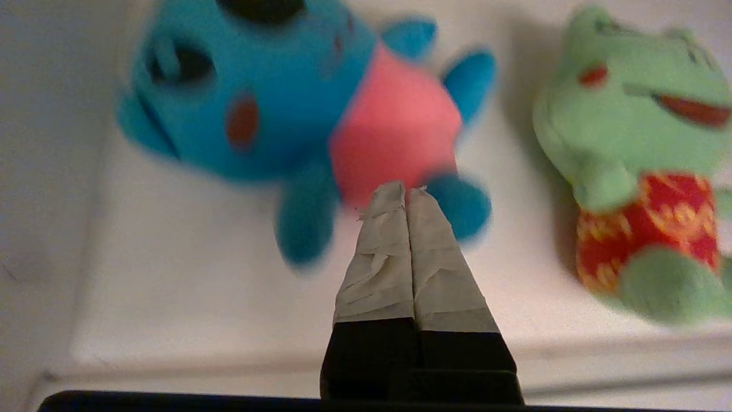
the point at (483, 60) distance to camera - 21.1 cm.
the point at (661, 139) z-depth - 19.7 cm.
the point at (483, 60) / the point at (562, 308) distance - 15.7 cm.
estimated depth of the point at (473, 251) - 22.7 cm.
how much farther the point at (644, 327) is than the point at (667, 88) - 4.3 cm.
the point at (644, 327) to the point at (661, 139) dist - 12.3 cm.
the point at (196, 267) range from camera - 19.8 cm.
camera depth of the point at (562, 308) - 22.9 cm.
